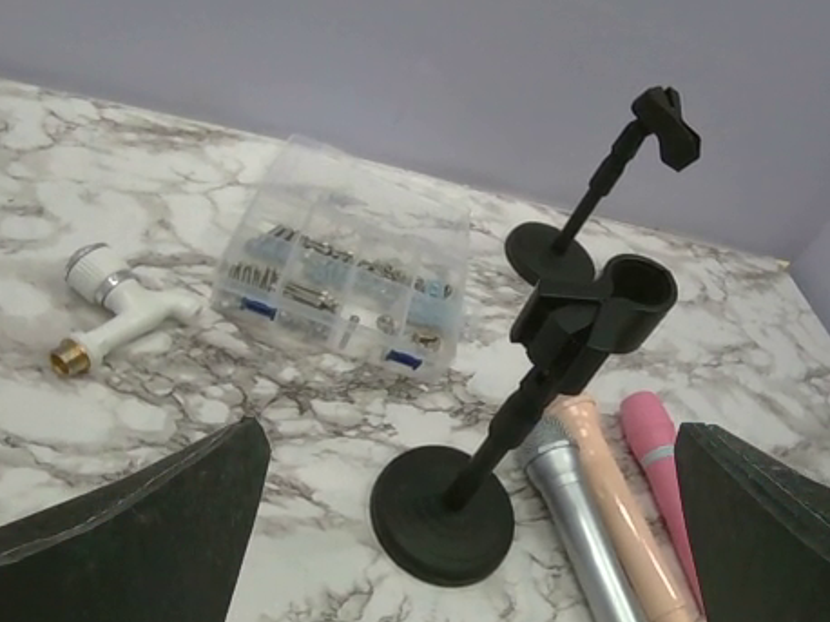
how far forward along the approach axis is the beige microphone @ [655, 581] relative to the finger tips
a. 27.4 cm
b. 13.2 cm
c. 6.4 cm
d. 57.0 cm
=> b. 13.2 cm
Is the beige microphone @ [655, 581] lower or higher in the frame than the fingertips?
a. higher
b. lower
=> b. lower
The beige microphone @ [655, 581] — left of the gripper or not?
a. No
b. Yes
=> a. No
